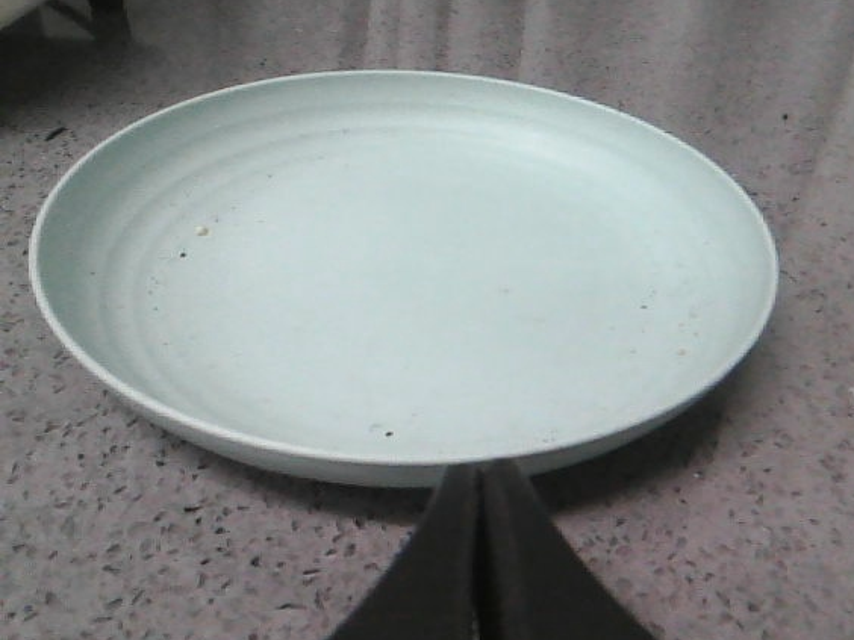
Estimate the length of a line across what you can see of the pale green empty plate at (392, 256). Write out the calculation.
True size ≈ 18.4 cm
Edges: (31, 279), (779, 279)
Apparent size = 779 − 31 = 748 px
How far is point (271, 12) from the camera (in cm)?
43.3
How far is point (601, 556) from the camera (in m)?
0.159
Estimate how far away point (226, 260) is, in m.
0.229
